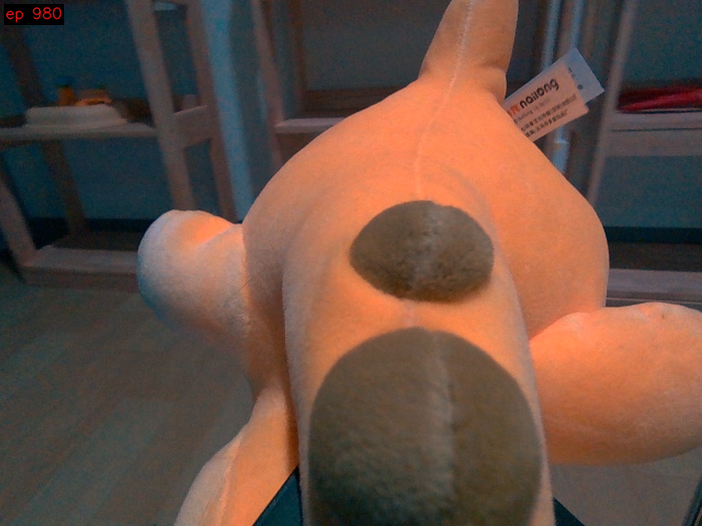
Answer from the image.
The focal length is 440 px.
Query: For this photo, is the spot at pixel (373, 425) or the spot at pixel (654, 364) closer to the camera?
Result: the spot at pixel (373, 425)
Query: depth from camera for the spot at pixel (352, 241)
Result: 72 millimetres
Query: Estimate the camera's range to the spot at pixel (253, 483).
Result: 104 millimetres
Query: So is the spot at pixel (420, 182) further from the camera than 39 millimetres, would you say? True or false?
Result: true
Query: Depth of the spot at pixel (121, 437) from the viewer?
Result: 817 millimetres
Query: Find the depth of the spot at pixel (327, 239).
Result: 78 millimetres
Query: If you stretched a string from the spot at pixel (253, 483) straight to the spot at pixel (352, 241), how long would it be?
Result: 69 millimetres
